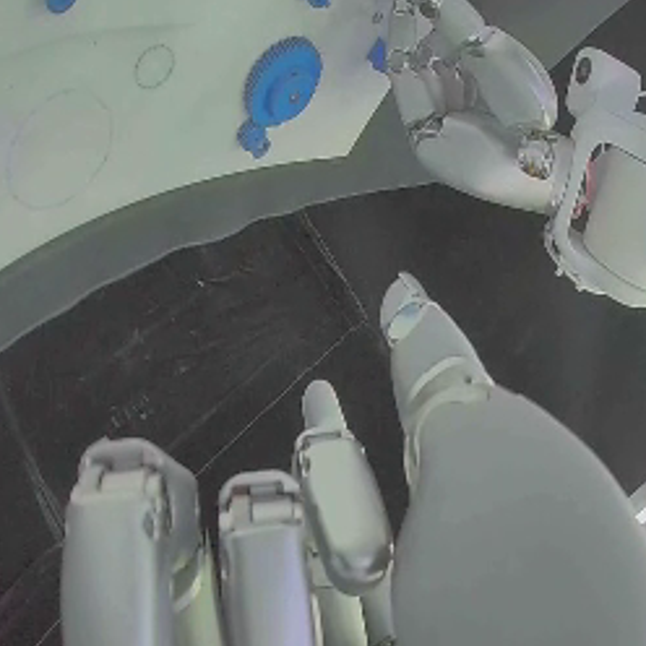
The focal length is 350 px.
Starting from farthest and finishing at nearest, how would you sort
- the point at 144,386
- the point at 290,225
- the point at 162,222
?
the point at 290,225 → the point at 144,386 → the point at 162,222

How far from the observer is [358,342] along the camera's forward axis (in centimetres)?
97.5

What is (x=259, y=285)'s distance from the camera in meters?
0.888

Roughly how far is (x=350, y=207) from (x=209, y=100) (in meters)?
0.751

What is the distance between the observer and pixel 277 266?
92.3 centimetres

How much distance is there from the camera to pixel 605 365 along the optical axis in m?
0.818

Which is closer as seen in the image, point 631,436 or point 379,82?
point 379,82

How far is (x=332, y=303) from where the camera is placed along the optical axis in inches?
38.49

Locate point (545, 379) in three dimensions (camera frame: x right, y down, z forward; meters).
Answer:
(0.654, 0.109, 0.895)

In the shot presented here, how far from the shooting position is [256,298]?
87.8cm

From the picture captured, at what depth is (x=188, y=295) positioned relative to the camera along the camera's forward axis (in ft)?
2.664

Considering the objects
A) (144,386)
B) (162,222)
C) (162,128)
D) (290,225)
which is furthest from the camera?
(290,225)

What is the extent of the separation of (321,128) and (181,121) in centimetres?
15.9

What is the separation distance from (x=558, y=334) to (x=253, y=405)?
0.841 m

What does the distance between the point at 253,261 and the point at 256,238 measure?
0.169ft

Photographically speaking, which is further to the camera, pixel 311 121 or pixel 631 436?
pixel 631 436

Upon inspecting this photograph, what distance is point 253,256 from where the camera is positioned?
89.9 centimetres

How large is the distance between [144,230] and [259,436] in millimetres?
577

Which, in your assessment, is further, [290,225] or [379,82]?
[290,225]

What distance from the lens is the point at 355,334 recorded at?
980 mm

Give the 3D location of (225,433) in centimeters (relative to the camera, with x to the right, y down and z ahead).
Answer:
(-22.5, 18.7, 77.6)

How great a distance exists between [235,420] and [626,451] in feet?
3.933

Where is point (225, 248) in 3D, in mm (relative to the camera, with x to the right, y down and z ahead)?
(-238, -148, 869)
